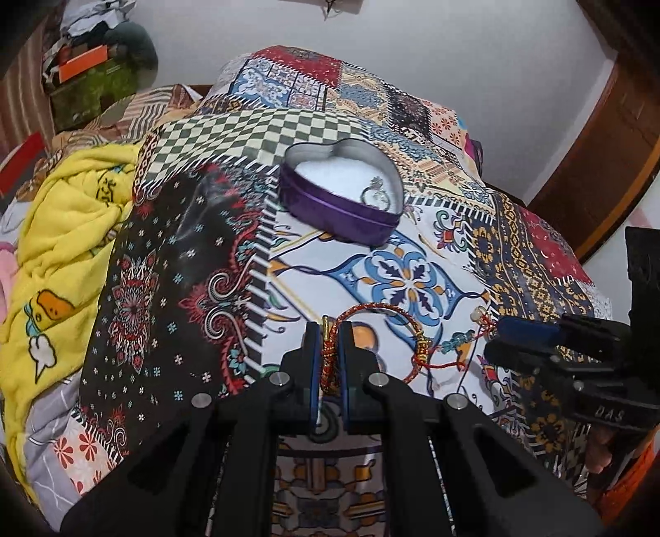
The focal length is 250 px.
What is the distance between the camera and the surface at (220,146) (centimetres)? Number only.
Answer:
20.5
quick check: the surface at (300,469) or the surface at (443,321) closer to cam?
Answer:
surface at (300,469)
Estimate depth: the surface at (417,368). Answer in centimetres. Number only.
Answer:
13.2
Okay, the surface at (329,350) versus the surface at (147,257): which one's closer to the camera?
Answer:
surface at (329,350)
From this vantage point, how far off is the surface at (180,232) (centimetres)? Number only.
Answer:
15.9
Find the distance between the surface at (417,368) and the surface at (329,350). Answer in centimetres. Number only.
Answer:
5.6
